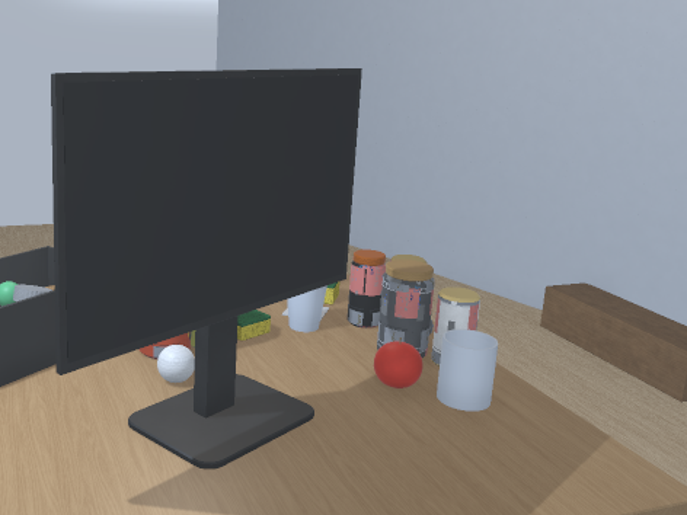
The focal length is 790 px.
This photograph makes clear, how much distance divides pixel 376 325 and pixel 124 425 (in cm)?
55.6

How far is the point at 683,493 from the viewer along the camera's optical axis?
1.018 metres

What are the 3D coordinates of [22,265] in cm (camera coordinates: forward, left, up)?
(133.1, 56.3, -1.6)

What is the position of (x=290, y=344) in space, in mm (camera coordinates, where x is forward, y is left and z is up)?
(1352, 92, -148)

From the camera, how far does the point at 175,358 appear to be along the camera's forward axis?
1141 millimetres

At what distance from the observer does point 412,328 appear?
130.2cm

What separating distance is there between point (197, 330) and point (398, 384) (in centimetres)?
33.2

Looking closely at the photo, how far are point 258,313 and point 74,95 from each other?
2.268 feet

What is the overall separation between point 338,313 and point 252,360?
0.284 meters

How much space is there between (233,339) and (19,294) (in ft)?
1.220

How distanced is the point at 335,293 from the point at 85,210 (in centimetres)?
81.8

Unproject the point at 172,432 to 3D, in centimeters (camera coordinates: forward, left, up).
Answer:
(100.9, 22.1, -22.7)

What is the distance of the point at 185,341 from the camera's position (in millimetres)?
1252

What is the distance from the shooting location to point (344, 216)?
1194 millimetres

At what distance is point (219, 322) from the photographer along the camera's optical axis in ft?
3.389

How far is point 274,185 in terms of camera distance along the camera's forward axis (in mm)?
1046

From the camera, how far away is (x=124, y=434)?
1.012 meters

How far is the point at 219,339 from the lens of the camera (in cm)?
104.1
